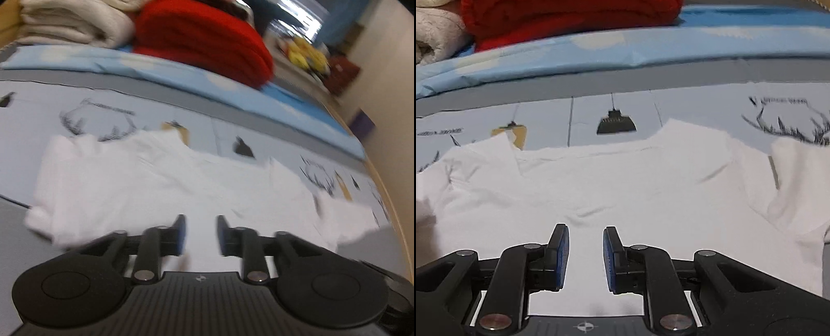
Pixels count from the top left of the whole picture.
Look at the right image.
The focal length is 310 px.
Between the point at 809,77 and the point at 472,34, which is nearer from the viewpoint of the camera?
the point at 809,77

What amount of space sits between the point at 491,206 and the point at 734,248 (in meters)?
0.28

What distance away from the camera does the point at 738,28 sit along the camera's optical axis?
0.68 metres

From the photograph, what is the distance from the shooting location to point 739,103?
19.05 inches

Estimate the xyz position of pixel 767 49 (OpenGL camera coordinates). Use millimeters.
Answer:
(339, 265, -613)

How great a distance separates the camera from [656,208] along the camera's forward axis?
0.34m

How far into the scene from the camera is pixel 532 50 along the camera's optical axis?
2.129 ft

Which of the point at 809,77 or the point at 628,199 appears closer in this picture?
the point at 628,199

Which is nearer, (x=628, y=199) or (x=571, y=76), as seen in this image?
(x=628, y=199)

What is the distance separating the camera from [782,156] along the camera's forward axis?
1.261 ft

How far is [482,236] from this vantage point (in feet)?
1.03

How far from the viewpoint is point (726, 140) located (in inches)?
16.37

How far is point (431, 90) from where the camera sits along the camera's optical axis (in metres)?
0.58

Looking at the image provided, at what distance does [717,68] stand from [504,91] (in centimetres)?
42.7

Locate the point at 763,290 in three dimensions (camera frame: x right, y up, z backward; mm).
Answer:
(39, -33, -72)

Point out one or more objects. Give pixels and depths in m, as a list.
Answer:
- printed bed sheet (672,107): 0.482 m
- small white T-shirt (631,181): 0.370 m
- blue sheet (631,46): 0.636 m

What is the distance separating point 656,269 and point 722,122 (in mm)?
402

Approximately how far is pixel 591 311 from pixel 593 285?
28 millimetres
